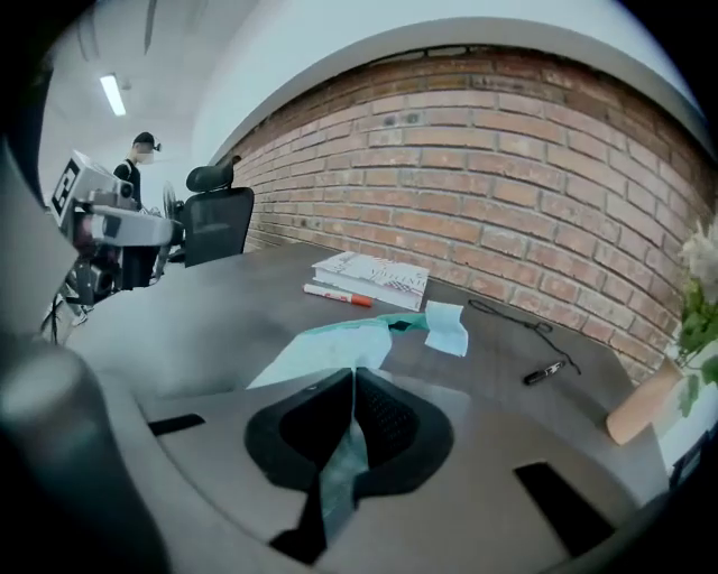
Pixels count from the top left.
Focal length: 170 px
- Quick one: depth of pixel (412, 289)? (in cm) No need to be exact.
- Maybe 32 centimeters.
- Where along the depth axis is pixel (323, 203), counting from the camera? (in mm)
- I'd say 635 millimeters.
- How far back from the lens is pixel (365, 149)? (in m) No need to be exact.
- About 0.46 meters.
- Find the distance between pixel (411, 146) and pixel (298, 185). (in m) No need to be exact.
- That's roughly 0.52 meters.
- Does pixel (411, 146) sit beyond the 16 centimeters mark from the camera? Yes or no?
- yes
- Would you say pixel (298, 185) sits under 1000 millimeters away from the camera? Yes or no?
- yes
